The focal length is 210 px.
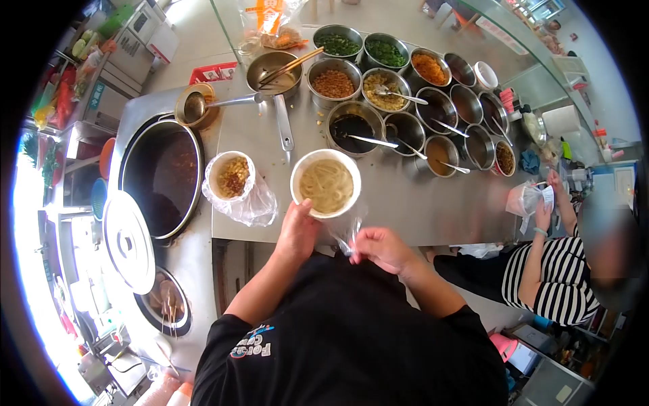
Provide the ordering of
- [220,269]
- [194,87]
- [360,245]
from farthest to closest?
[220,269], [194,87], [360,245]

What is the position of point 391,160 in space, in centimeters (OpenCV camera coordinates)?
(20.3, -16.3, 67.1)

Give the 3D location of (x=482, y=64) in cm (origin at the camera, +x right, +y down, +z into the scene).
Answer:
(58.8, -55.8, 49.8)

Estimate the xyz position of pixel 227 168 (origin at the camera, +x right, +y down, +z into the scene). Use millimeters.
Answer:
(-264, -103, 481)

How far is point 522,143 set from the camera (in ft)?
2.241

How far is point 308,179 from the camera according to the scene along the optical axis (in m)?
0.416

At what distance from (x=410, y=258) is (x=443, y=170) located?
386 millimetres

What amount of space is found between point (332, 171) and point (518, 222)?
90.1 centimetres

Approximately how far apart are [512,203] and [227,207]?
3.278 feet

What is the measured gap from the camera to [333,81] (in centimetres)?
55.8

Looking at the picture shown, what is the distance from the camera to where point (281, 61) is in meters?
0.502

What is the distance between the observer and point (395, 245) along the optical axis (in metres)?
0.355

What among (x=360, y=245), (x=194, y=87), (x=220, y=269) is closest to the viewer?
(x=360, y=245)

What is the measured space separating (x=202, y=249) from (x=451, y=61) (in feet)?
3.565

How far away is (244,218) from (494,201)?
103.8 centimetres

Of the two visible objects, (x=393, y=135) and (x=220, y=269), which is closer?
(x=393, y=135)

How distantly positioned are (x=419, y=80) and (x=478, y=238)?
777 millimetres

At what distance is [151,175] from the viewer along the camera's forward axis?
23.96 inches

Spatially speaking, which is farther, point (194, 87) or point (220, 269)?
point (220, 269)

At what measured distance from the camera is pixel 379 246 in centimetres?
35.4

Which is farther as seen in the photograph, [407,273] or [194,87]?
[194,87]

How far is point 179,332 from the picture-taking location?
559 millimetres

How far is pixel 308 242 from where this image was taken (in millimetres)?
420
